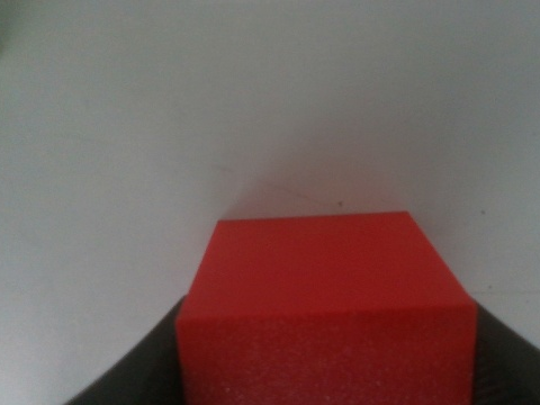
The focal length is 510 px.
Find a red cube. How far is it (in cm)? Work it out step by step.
Position in the image: (326, 320)
Endpoints: (181, 308), (475, 308)
Apparent span = 475 - 181 = 294 px
Actual span: about 4.9 cm
Distance from the camera = focal length * actual span / apparent span = 510 * 4.9 / 294 = 8.5 cm
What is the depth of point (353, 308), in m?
0.08
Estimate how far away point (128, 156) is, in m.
0.12
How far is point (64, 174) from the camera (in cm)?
11.5
